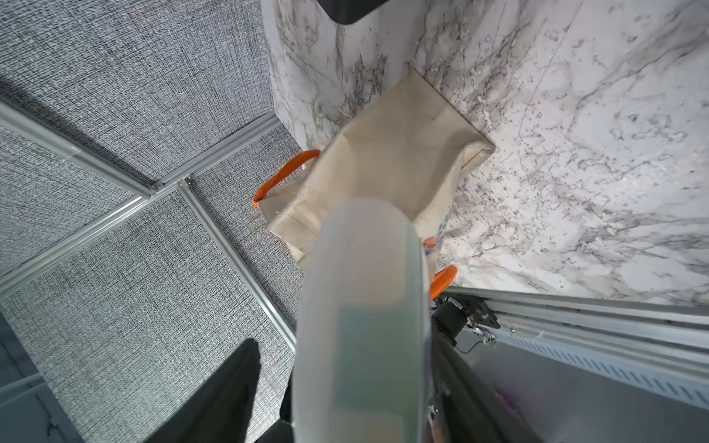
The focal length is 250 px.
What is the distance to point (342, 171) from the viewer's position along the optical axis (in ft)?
0.992

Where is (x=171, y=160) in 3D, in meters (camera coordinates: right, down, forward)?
(-0.552, -0.161, 0.787)

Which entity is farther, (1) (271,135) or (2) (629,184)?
(1) (271,135)

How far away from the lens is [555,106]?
0.729 ft

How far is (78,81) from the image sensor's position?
0.444 m

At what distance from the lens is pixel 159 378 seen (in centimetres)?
76.9

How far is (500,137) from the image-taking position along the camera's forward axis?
278 millimetres

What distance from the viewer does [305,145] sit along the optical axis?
2.676 feet

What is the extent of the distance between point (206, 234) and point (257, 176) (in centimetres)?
25.5

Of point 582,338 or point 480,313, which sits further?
point 480,313

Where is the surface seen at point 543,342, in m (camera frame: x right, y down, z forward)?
(0.343, 0.206, 0.428)

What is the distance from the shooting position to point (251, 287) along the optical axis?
82.7 cm

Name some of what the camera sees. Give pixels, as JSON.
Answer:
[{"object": "clock", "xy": [360, 306]}]

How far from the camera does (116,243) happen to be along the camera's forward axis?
806 millimetres

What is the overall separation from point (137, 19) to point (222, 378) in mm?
597

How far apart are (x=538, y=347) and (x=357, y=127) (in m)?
0.488

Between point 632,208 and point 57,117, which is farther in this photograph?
point 57,117

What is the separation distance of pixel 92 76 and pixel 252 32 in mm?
323
